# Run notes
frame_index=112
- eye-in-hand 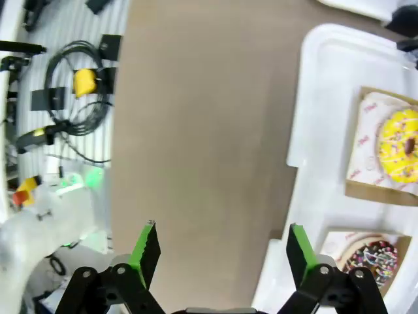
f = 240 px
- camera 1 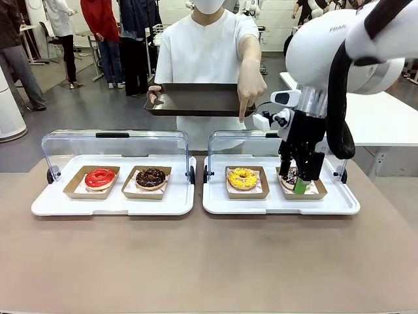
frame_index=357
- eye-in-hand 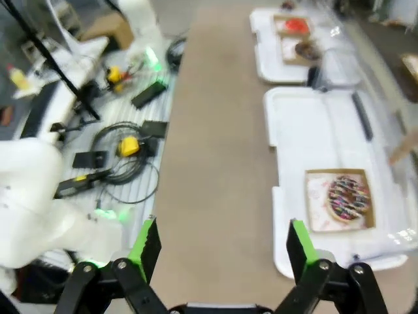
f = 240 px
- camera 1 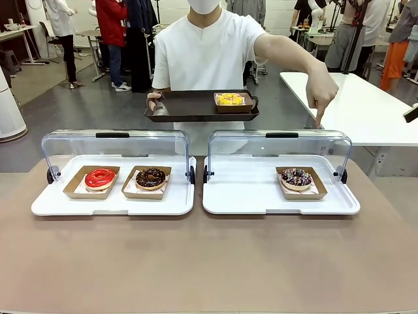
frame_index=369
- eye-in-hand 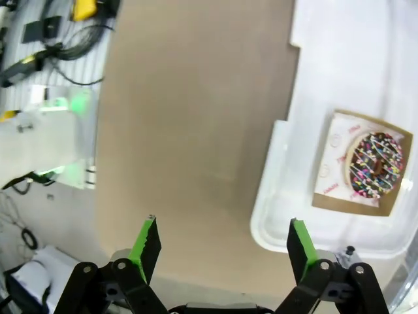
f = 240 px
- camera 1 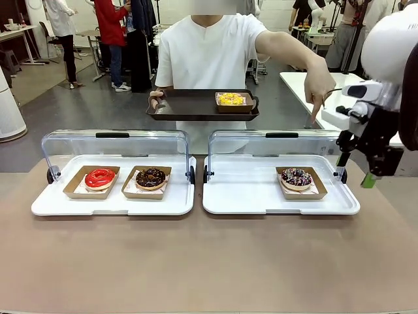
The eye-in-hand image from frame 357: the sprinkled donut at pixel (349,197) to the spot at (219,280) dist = 0.307 m
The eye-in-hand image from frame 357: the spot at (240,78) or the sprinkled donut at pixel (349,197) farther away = the spot at (240,78)
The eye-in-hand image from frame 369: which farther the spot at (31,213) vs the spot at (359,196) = the spot at (31,213)
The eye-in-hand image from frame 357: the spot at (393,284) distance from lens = 0.341 m
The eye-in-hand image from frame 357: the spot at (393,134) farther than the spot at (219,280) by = 0.066 m
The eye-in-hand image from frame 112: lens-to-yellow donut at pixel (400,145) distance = 0.221 m
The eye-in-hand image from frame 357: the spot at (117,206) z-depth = 0.680 m
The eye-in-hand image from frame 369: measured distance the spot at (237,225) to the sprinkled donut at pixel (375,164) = 0.221 m
